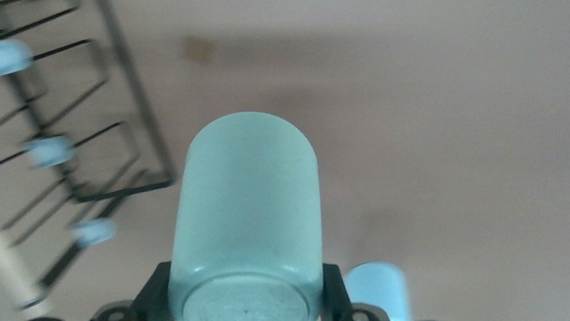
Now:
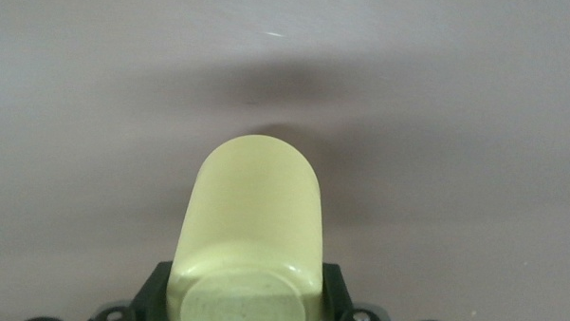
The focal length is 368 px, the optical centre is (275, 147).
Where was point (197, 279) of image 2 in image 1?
moved
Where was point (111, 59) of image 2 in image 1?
out of view
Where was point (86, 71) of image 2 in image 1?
out of view
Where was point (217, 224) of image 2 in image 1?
moved
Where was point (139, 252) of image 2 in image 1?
out of view
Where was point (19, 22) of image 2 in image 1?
out of view
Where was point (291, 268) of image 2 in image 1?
moved
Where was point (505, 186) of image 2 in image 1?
out of view
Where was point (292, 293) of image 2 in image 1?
moved
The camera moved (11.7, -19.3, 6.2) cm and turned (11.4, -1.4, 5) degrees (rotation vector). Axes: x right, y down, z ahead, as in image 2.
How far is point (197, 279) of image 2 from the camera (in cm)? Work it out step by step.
Same point in image 1: it moved, so can't triangulate
Depth by eye ≈ 12.1 cm
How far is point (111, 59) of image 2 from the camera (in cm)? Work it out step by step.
Same point in image 1: out of view, so can't triangulate
Depth by eye ≈ 25.9 cm
